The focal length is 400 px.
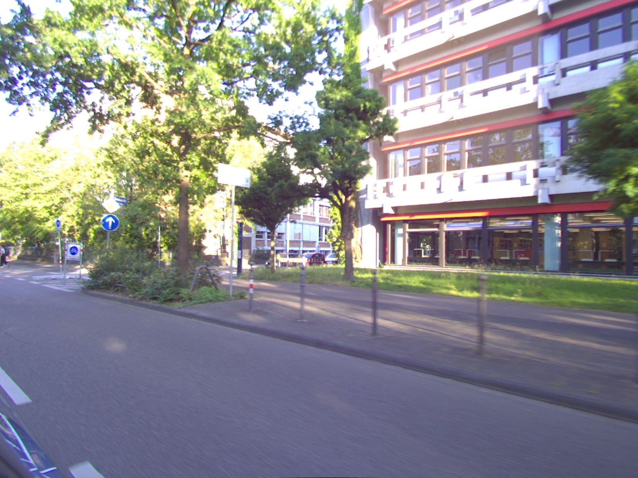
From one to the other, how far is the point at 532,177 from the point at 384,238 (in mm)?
10570

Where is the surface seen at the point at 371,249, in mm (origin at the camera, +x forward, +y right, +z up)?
(25313, 3358, -634)

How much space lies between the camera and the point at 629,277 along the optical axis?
52.5ft

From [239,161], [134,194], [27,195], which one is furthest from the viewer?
[27,195]

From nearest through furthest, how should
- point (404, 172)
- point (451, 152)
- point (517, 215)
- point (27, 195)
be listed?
point (517, 215) < point (451, 152) < point (404, 172) < point (27, 195)

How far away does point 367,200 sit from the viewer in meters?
24.2

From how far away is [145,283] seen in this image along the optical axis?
12.0 metres

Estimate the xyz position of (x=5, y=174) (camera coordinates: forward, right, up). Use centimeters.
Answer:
(4179, -3207, 644)

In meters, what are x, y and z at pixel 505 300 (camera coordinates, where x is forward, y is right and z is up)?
(10.35, 4.94, -1.58)

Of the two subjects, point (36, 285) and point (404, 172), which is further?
point (404, 172)

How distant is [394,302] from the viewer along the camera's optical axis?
33.2 ft

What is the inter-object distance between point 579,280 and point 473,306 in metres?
8.09

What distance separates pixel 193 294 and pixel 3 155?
45944mm

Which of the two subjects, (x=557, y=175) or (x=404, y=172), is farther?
(x=404, y=172)

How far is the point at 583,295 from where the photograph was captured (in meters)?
10.8

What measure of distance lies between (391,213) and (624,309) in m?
15.2

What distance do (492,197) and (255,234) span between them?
32.1m

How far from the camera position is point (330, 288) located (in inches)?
529

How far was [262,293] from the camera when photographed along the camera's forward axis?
12.4 meters

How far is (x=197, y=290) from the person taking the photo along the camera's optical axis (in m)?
11.1

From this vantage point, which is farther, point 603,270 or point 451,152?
point 451,152

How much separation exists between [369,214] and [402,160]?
384 centimetres

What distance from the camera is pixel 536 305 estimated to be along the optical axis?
9.63 metres
